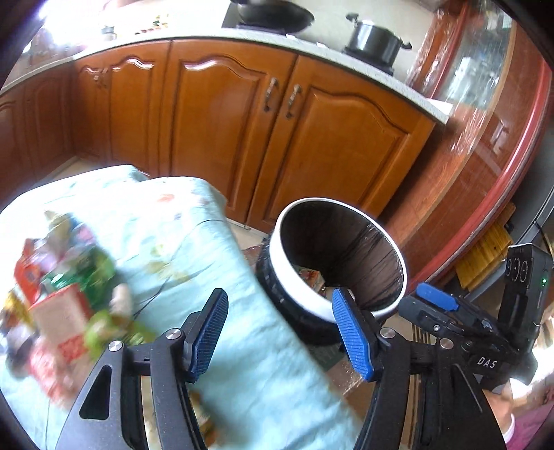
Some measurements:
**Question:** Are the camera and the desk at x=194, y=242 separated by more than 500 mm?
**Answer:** No.

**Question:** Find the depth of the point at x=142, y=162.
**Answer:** 808 mm.

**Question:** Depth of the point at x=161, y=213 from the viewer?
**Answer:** 244 mm.

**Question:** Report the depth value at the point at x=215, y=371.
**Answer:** 144 mm.

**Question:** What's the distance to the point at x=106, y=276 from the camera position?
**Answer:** 159 mm.

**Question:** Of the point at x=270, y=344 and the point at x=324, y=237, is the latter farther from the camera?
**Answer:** Yes.

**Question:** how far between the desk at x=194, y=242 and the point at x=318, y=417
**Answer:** 221 mm.

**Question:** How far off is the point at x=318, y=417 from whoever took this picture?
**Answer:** 134 mm.

